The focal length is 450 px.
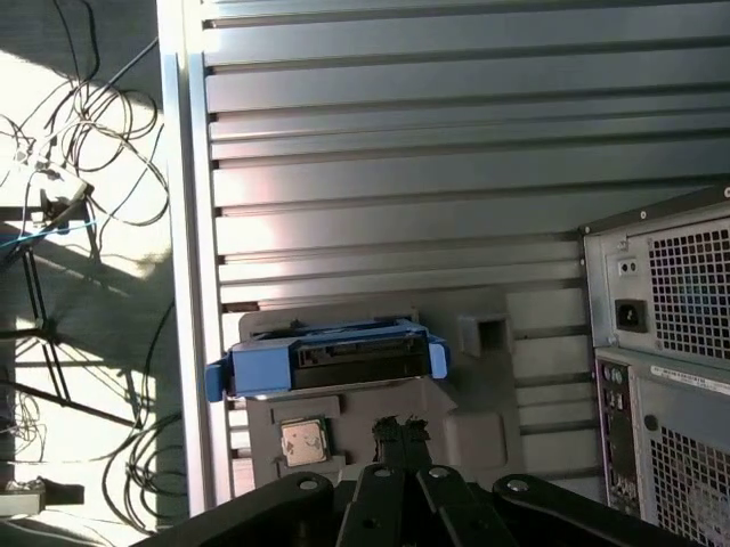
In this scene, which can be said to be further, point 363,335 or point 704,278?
point 704,278

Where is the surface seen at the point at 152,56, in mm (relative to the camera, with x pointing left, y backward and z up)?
(571, -1199, 599)

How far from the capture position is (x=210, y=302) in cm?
36.9

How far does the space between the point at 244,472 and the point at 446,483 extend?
0.303 m

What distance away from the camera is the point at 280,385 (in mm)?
211

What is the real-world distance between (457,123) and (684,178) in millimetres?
201

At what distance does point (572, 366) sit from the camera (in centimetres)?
37.4

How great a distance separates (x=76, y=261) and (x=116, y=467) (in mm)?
554

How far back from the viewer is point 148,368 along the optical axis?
118.1 centimetres

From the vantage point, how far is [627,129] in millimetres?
381

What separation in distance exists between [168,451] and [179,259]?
1.008 m

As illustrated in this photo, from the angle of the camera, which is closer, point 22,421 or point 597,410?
point 597,410

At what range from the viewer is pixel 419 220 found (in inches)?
14.76

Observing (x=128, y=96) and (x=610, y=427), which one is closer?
(x=610, y=427)

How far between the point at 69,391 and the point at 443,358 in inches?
50.75

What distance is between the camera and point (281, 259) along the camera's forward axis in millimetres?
372

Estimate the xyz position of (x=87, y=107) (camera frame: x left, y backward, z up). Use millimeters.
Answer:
(740, -1189, 457)

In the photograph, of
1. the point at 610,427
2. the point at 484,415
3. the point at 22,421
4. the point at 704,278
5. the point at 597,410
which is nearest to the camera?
the point at 484,415

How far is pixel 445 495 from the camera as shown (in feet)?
0.336

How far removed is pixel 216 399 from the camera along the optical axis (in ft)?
0.669

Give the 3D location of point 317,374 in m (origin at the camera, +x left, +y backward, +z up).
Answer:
(0.023, -0.216, -0.046)

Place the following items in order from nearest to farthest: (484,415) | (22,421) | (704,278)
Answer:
(484,415) → (704,278) → (22,421)

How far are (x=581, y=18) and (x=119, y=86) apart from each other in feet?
3.954
